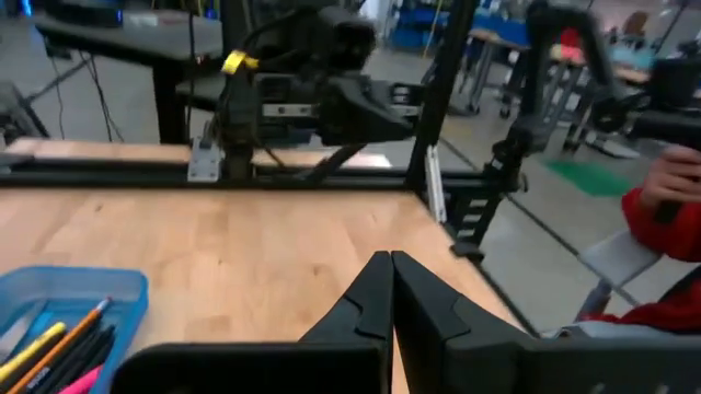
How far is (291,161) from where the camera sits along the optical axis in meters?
0.749

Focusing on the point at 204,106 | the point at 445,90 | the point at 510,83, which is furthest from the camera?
the point at 510,83

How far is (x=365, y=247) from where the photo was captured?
57.2 centimetres

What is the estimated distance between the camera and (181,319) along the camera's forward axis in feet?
1.312

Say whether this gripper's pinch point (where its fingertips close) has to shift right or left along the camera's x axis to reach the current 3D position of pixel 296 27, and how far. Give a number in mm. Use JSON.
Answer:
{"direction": "left", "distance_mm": 68}

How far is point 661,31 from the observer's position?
3.572 m

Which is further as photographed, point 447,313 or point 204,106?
point 204,106

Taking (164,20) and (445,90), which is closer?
(445,90)

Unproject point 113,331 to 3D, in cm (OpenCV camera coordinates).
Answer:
(-24.9, 13.5, 36.4)

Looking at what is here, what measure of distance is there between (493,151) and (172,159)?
0.700 metres

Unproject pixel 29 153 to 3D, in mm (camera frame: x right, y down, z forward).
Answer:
(-587, -85, 635)

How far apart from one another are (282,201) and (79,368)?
1.230 feet

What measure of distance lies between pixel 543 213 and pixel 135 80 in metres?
3.676

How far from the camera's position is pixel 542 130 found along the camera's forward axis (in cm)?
75.1

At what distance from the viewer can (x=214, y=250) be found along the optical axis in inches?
19.89

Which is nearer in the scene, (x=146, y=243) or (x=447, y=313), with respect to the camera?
(x=447, y=313)

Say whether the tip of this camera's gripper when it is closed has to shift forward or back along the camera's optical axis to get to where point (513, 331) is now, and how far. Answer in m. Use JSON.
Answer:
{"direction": "back", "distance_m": 0.049}

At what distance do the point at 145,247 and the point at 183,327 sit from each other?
157 millimetres

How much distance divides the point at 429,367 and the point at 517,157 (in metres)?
0.817

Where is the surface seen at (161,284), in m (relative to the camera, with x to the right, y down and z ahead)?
(-0.238, 0.103, 0.437)

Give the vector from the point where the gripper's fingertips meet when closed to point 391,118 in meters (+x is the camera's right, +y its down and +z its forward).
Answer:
(0.021, -0.087, 0.185)

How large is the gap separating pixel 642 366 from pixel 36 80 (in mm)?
4253

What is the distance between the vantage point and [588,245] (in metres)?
2.235

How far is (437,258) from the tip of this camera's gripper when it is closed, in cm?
49.6

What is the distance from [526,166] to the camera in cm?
327.2

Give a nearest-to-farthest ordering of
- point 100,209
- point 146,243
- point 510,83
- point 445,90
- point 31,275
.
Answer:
point 31,275 → point 146,243 → point 100,209 → point 445,90 → point 510,83

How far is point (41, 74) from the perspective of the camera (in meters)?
3.172
